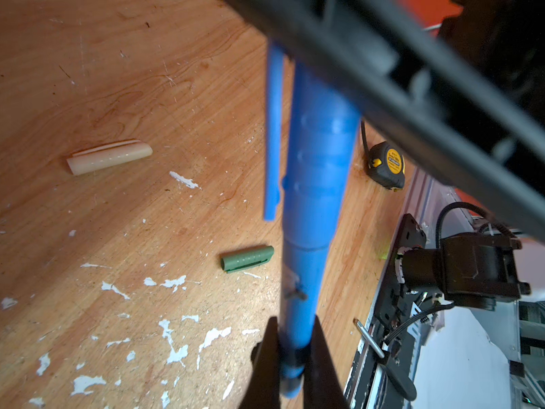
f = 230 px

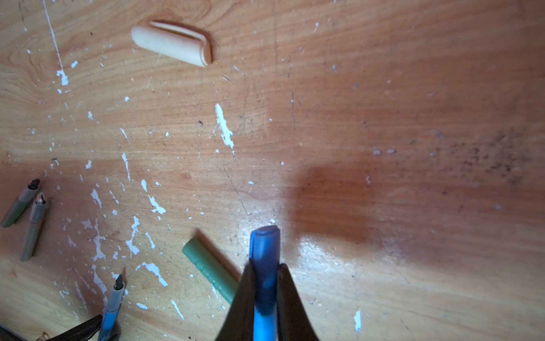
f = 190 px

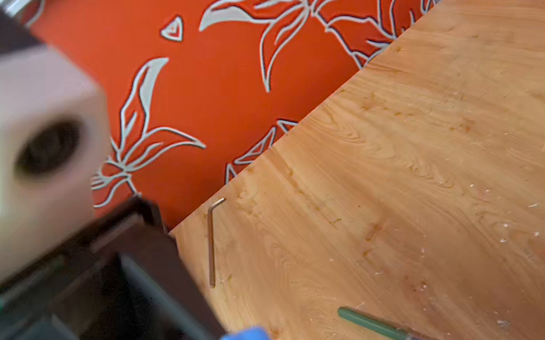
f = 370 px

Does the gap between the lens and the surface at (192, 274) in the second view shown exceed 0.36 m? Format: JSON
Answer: {"value": false}
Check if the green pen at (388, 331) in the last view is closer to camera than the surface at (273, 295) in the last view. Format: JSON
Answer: {"value": true}
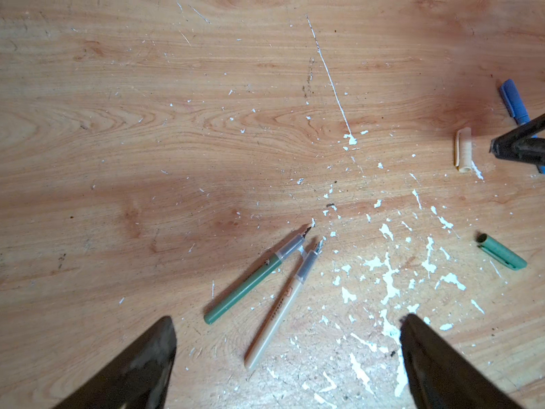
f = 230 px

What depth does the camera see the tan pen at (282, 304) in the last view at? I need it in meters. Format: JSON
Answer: {"value_m": 0.213}
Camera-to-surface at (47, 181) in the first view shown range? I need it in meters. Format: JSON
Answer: {"value_m": 0.187}
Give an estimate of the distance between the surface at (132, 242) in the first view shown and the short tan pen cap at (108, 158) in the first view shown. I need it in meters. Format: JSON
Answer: {"value_m": 0.069}
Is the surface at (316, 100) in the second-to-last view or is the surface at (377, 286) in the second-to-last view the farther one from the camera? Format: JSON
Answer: {"value": "surface at (316, 100) in the second-to-last view"}
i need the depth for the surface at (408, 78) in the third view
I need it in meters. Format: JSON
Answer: {"value_m": 0.635}
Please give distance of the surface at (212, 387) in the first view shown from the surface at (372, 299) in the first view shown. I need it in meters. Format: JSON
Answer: {"value_m": 0.237}
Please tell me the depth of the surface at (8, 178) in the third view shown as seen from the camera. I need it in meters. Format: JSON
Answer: {"value_m": 0.090}
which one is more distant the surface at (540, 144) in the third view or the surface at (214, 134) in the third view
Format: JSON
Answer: {"value": "surface at (214, 134) in the third view"}
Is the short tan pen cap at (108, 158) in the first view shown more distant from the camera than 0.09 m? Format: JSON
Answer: {"value": true}
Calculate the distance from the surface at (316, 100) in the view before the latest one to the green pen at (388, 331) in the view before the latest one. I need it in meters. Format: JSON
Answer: {"value_m": 0.519}
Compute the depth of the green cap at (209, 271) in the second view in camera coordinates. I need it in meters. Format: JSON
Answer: {"value_m": 0.135}
